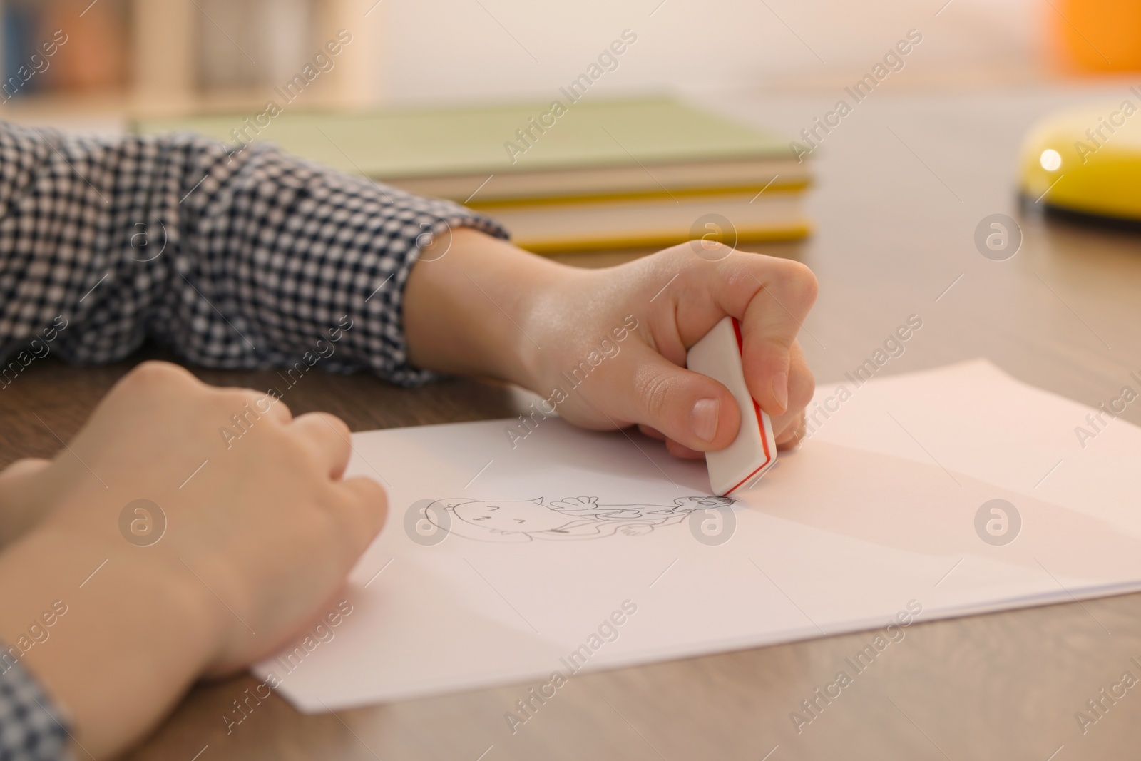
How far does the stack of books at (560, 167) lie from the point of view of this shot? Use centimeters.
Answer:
56.4cm
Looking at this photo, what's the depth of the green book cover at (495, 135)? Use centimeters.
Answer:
63.3cm
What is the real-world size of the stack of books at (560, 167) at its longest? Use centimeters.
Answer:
23.4cm
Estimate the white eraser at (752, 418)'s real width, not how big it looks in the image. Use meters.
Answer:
0.016m
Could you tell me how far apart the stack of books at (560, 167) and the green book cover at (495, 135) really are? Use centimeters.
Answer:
7.6cm
